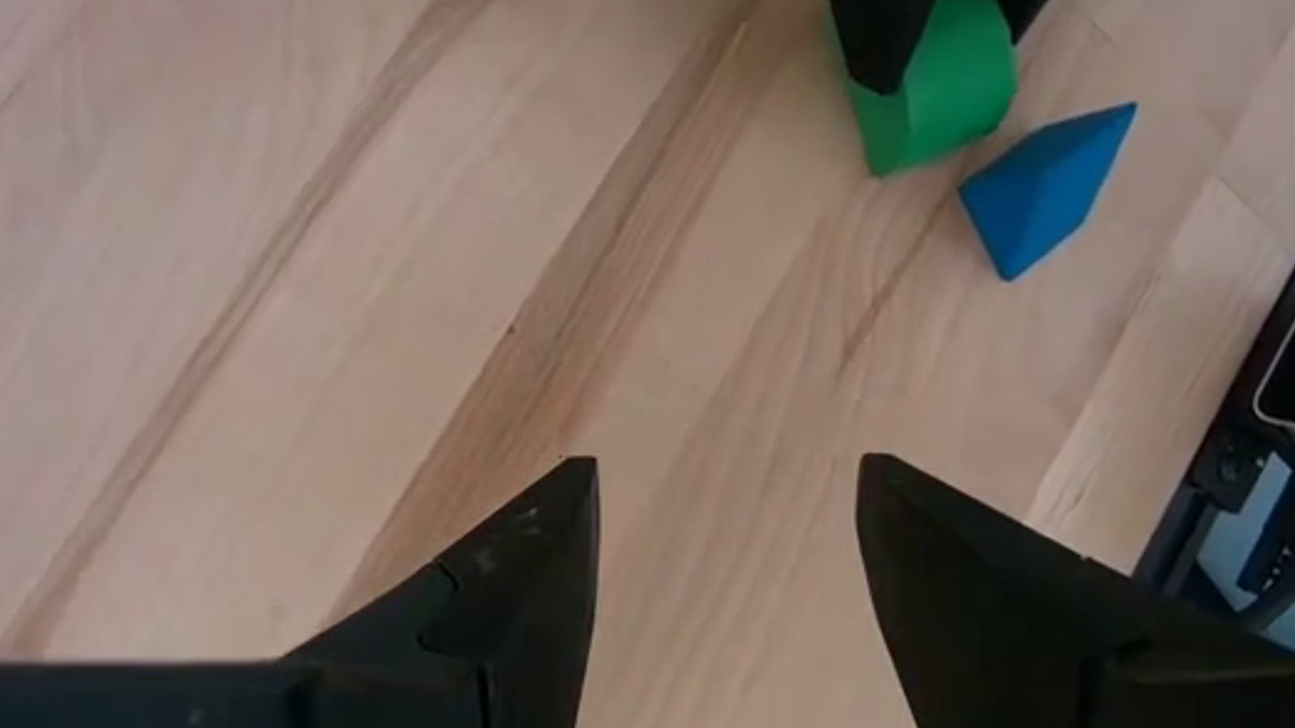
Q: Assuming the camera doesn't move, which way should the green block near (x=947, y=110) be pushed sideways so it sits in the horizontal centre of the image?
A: Left.
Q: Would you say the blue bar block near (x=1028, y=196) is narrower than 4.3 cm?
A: Yep.
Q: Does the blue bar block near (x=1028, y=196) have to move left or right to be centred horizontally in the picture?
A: Left.
